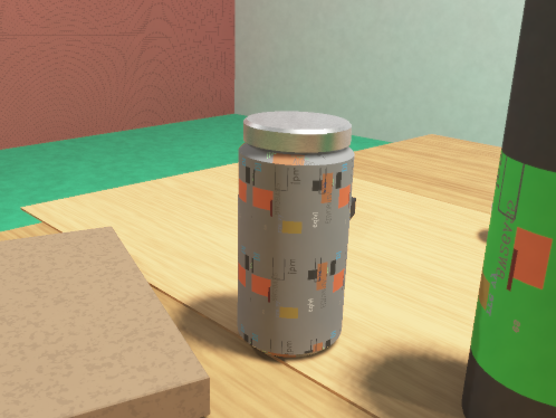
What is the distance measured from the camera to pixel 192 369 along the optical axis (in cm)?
31.8

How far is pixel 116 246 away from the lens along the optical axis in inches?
18.86

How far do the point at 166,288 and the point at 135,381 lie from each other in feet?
0.528

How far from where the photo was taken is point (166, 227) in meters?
0.595

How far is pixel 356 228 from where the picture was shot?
23.88 inches

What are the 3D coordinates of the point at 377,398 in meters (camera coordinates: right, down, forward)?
(0.060, 0.114, 0.337)

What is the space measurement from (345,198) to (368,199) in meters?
0.362

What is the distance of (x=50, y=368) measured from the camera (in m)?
0.317

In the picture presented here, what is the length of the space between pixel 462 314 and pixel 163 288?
0.789 ft

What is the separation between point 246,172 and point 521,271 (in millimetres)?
167

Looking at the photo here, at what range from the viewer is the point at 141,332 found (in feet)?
1.159

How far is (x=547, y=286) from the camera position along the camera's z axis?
0.843 ft

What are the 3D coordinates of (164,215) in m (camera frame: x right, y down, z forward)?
(-0.125, 0.007, 0.630)

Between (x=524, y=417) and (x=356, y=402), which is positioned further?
(x=356, y=402)

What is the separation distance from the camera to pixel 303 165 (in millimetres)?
326
